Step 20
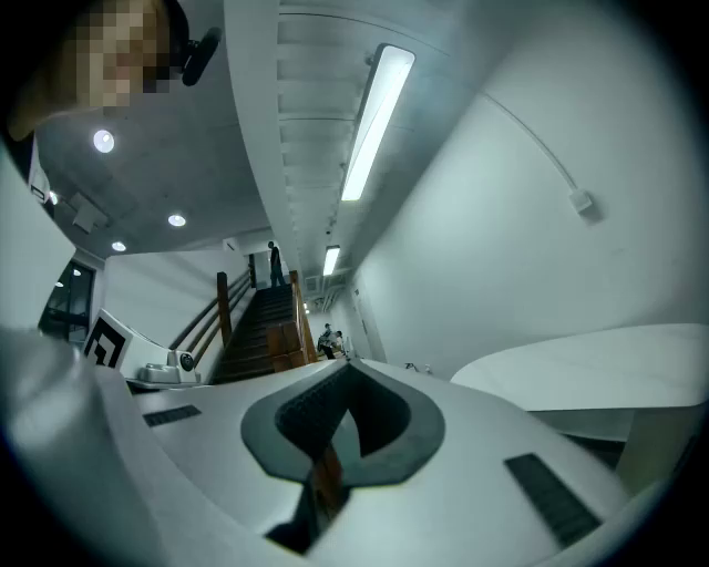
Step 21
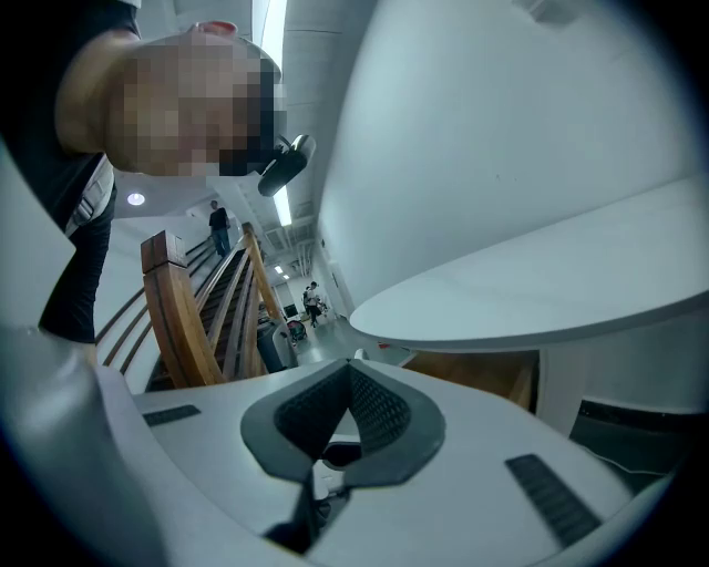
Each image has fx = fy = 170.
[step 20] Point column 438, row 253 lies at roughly 4.3 feet from the camera.
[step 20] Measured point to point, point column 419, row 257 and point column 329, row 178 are 3.9 feet apart.
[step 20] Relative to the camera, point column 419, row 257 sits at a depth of 5.1 feet.
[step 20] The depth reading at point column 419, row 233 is 4.8 feet.
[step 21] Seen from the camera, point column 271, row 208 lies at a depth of 8.8 feet.
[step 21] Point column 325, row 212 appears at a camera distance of 8.1 feet.
